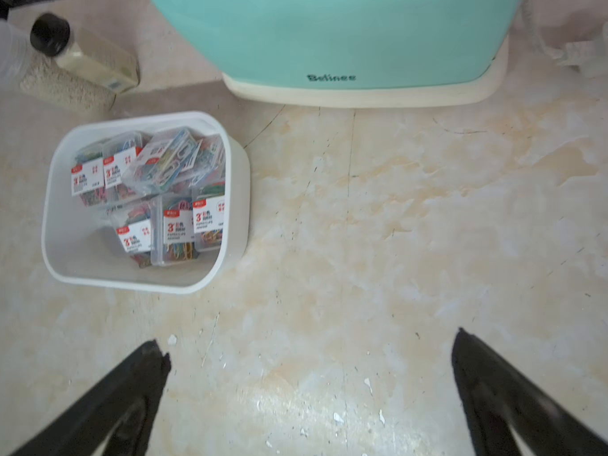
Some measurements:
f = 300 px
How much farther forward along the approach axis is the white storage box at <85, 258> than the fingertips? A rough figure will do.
22 centimeters

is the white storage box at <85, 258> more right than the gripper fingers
No

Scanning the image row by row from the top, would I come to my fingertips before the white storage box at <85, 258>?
No

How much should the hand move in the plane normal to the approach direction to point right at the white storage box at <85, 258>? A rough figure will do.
Left by 27 centimeters, then down by 15 centimeters

